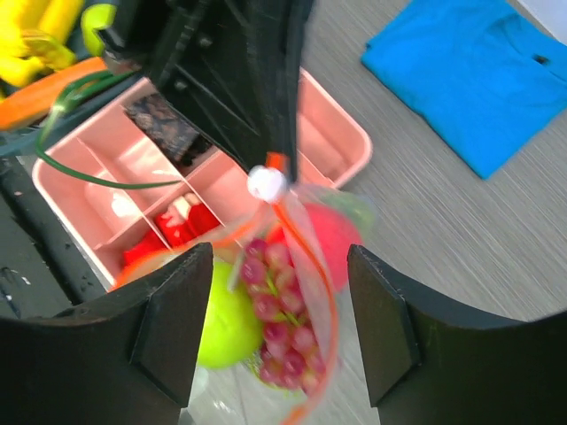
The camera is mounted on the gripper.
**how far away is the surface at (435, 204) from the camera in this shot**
0.451 m

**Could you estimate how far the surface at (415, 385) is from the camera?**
0.075 m

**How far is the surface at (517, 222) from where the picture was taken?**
0.446 m

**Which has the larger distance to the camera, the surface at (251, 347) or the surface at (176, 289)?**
The surface at (251, 347)

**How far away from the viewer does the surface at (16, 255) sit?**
0.435 m

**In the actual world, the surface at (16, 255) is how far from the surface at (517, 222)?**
0.645 m

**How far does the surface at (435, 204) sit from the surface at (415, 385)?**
0.414 m

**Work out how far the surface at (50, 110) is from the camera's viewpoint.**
0.399 m

